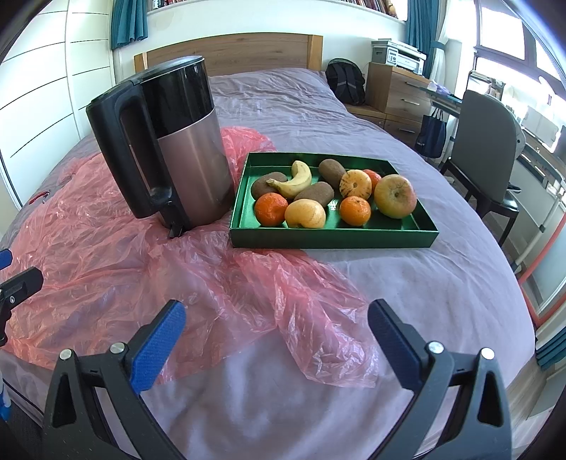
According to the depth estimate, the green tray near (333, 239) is 265mm from the camera.
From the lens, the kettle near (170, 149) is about 217mm away.
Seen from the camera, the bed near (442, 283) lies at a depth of 214mm.
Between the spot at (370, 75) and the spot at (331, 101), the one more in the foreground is the spot at (331, 101).
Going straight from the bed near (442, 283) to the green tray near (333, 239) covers 161mm.
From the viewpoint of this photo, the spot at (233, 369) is 162mm away.
